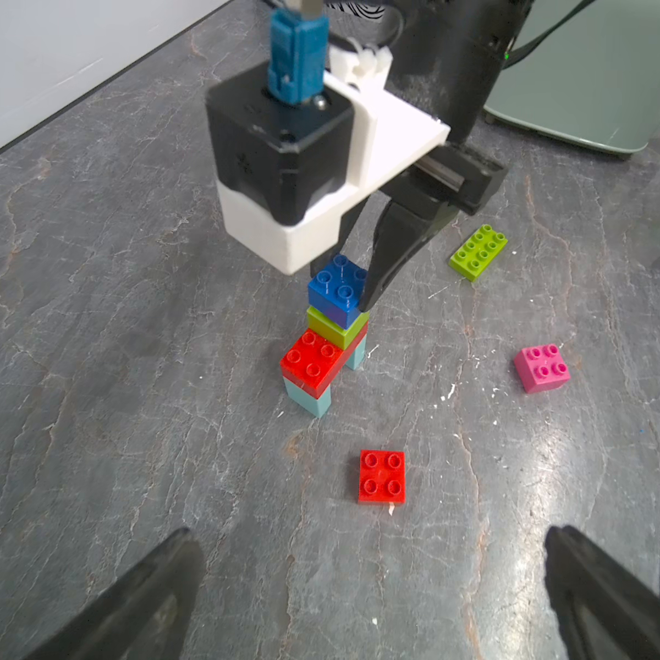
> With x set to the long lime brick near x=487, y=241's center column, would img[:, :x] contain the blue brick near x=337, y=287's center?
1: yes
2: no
1
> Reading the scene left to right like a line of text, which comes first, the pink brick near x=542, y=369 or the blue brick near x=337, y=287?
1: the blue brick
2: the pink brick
1
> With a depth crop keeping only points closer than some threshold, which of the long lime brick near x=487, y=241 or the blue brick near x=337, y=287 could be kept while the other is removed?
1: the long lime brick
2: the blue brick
2
